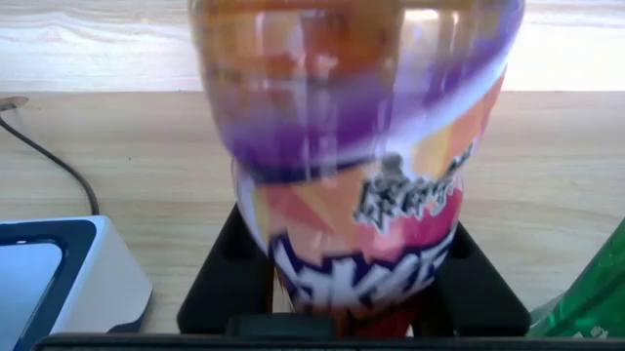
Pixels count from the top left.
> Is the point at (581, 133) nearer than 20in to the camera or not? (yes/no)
yes
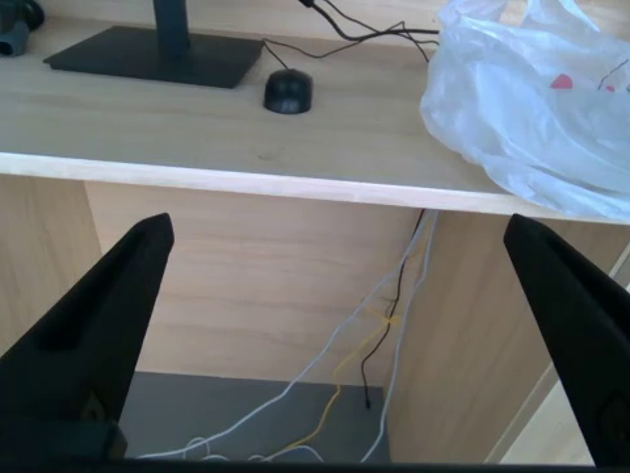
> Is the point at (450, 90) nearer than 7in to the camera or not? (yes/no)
no
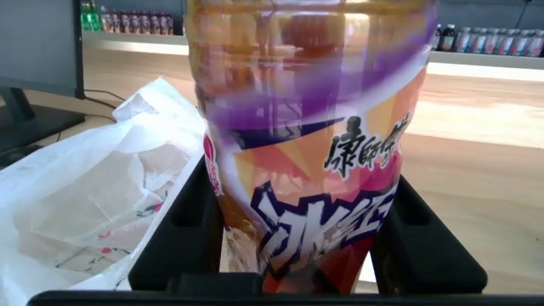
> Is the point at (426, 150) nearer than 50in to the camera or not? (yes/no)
yes
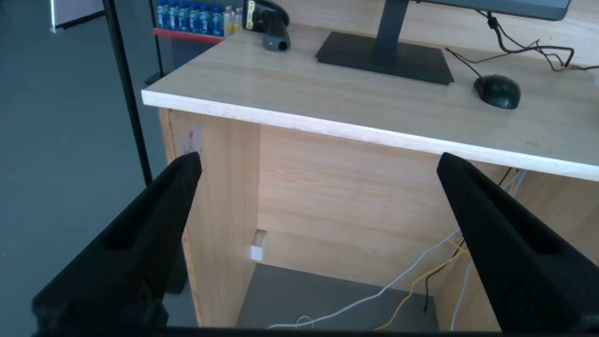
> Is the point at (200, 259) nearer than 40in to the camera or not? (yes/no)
yes
